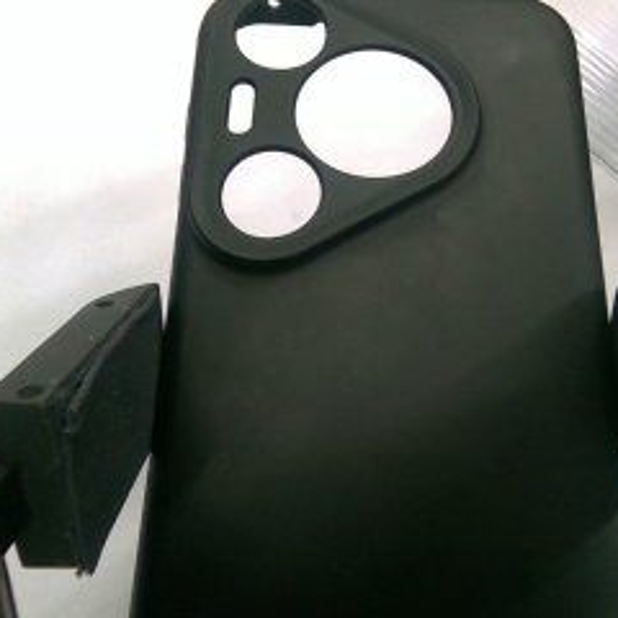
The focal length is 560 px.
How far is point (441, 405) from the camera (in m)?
0.082
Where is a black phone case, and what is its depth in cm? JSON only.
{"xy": [390, 469], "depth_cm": 7.9}
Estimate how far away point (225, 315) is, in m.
0.086
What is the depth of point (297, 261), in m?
0.088
